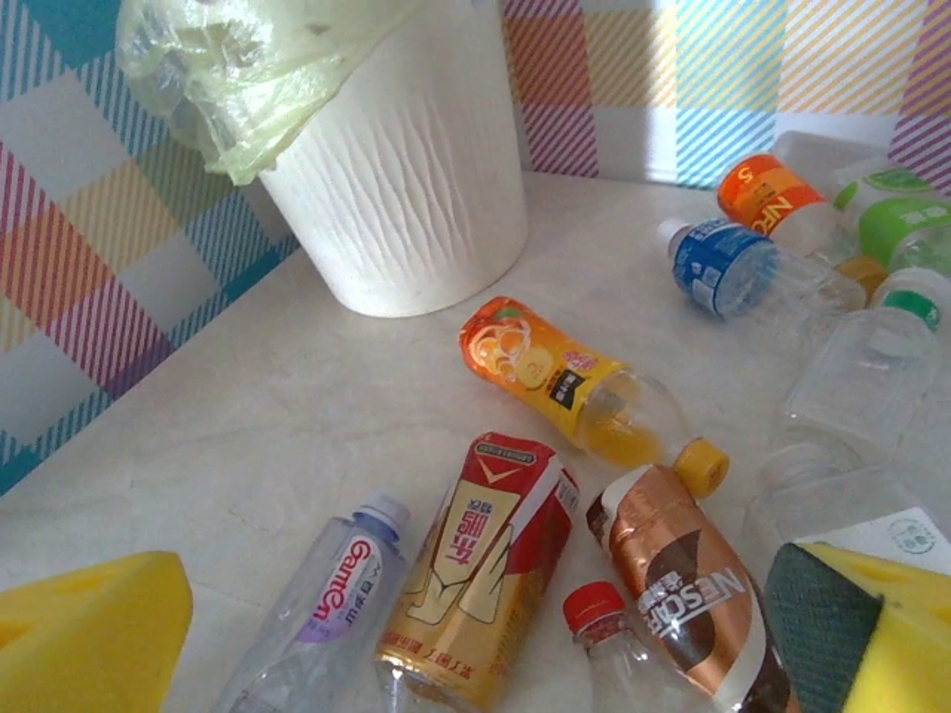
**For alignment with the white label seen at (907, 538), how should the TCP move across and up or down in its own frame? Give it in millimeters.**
197 mm to the right and 117 mm down

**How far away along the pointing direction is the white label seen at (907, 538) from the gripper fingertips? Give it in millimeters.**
133 mm

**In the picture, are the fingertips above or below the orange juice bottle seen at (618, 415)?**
below

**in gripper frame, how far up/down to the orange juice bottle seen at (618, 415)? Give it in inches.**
4.6 in down

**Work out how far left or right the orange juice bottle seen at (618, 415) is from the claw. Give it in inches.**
3.5 in to the right

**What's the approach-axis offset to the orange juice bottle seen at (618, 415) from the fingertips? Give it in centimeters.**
23.8 cm

